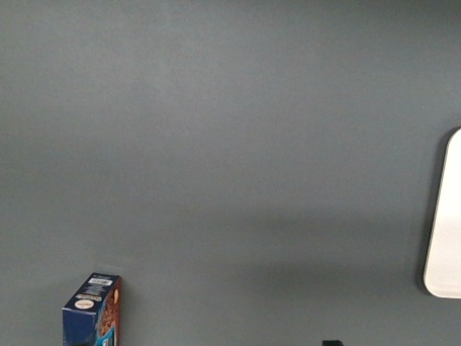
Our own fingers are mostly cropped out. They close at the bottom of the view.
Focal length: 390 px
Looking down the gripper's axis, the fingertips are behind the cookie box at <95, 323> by 0.337 m.
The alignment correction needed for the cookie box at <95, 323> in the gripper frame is 0.168 m left and 0.148 m down.
